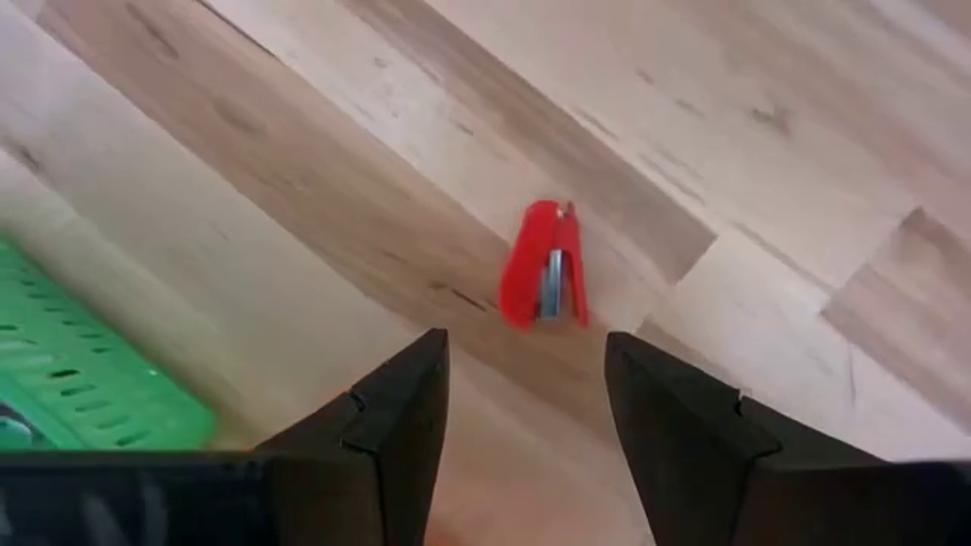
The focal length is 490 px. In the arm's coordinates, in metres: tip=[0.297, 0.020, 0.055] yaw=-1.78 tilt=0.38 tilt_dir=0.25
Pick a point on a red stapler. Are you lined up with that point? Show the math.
Red stapler: pixel (543, 266)
Where the gripper would land: (548, 333)
Gap right in the image ≈ 0.000 m
Gap up in the image ≈ 0.021 m
Image right, in the arm's axes = (cos(yaw), sin(yaw)) = (cos(-1.78), sin(-1.78)) = (-0.208, -0.978)
Image up, in the arm's axes = (-sin(yaw), cos(yaw)) = (0.978, -0.208)
Move = gap right · image right + gap up · image up = 0.000 · (-0.208, -0.978) + 0.021 · (0.978, -0.208) = (0.021, -0.004) m
New position = tip + move = (0.297, 0.020) + (0.021, -0.004) = (0.318, 0.016) m
Length of the move = √(0.021² + (-0.004)²) = 0.021 m
Lined up (within 0.02 m)? 0.021 ≥ 0.02, so no
